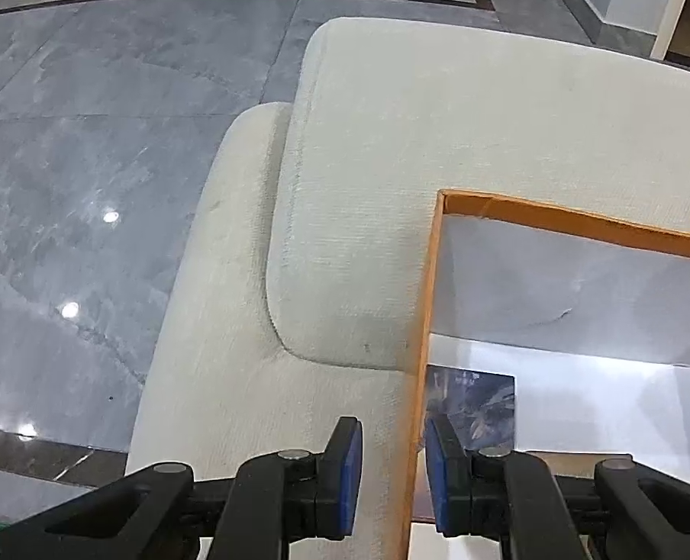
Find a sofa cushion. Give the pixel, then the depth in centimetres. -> (475,128), 38.6 centimetres
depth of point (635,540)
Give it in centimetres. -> 6.9
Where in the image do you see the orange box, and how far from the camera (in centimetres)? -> (620,231), 26.1 centimetres
